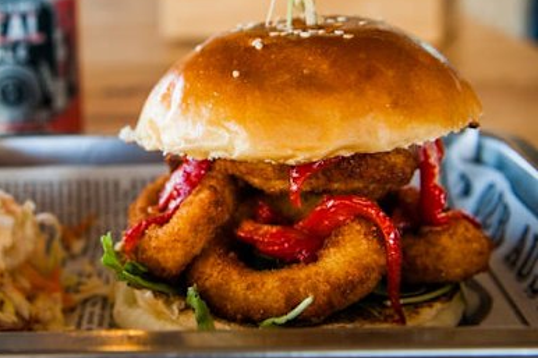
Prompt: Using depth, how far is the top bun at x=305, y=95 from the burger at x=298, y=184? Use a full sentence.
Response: From the top bun at x=305, y=95 to the burger at x=298, y=184 it is 2.8 centimeters.

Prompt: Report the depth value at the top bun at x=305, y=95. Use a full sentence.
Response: The depth of the top bun at x=305, y=95 is 43.5 centimeters.

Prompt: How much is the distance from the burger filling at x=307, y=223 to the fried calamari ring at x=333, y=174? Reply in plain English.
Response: Straight-line distance, the burger filling at x=307, y=223 to the fried calamari ring at x=333, y=174: 1.7 centimeters.

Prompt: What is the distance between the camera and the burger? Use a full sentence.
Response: The burger sits 44.5 centimeters from the camera.

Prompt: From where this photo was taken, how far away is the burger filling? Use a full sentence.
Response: The depth of the burger filling is 45.4 centimeters.

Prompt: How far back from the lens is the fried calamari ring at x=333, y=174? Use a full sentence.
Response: The scene depth at the fried calamari ring at x=333, y=174 is 45.0 centimeters.

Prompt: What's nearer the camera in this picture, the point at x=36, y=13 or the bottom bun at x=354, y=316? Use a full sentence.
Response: Looking at the point at x=36, y=13 and the bottom bun at x=354, y=316, what sits nearer the lens is the bottom bun at x=354, y=316.

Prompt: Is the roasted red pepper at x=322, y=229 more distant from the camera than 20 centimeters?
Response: Yes.

